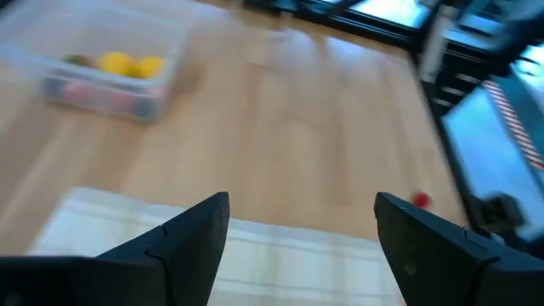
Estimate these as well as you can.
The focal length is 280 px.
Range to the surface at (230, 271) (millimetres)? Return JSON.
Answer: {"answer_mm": 269}
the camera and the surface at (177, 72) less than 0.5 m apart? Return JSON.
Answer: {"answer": true}
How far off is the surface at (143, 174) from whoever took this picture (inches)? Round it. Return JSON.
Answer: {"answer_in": 13}
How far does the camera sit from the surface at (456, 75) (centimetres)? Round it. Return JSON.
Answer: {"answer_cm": 69}
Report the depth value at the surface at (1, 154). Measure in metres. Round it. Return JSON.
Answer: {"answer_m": 0.29}
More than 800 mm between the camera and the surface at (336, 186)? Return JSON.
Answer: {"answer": false}
